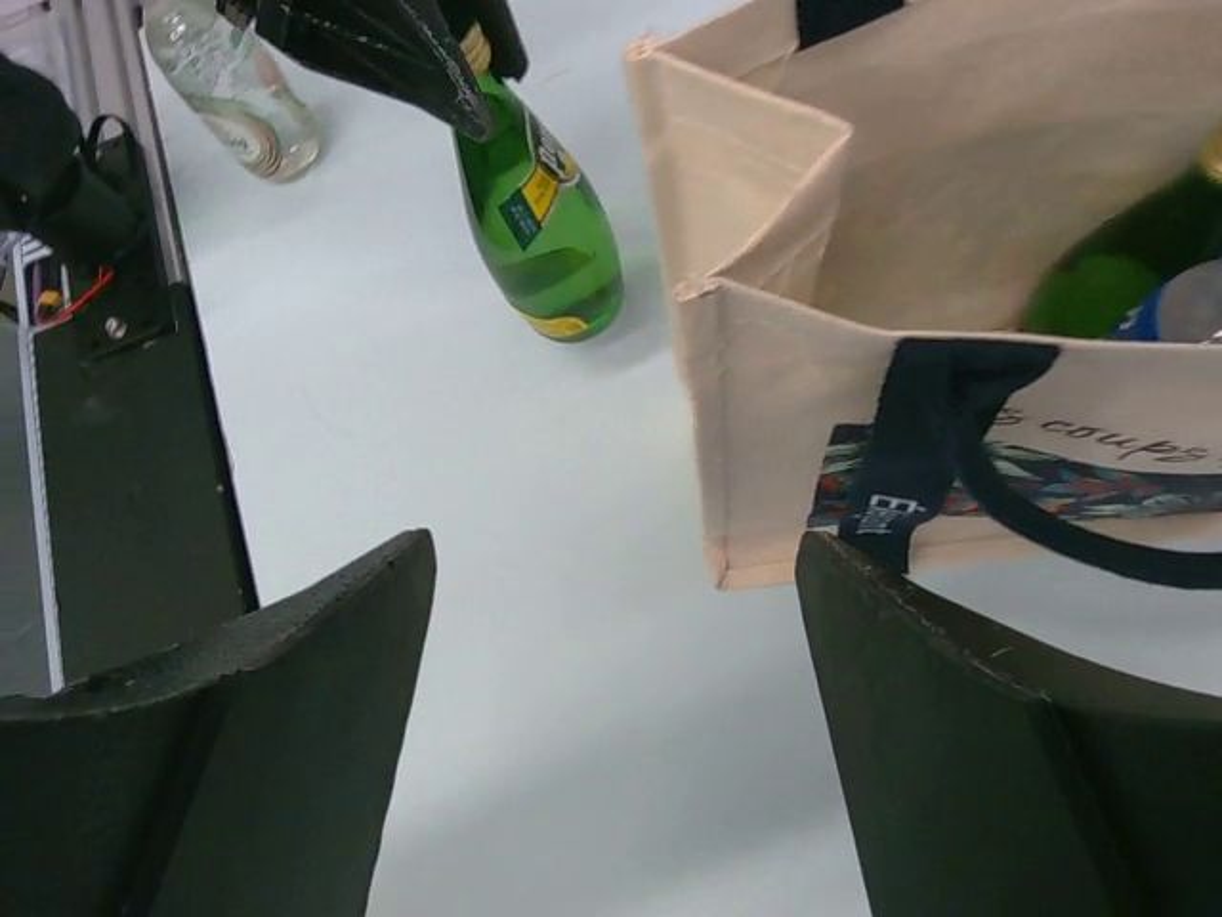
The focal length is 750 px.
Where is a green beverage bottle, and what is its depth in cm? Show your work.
Position in the image: (541, 228)
Opposite edges: (468, 213), (573, 161)
Size in pixels = √((573 − 468)² + (213 − 161)²) = 117 px
True size ≈ 5.3 cm
Depth = focal length × true size / size in pixels = 750 × 5.3 / 117 = 34.0 cm
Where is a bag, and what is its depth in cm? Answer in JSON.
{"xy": [871, 182], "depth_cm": 32.9}
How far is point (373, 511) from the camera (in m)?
0.46
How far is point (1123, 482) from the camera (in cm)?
27.5
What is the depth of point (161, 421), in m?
0.50
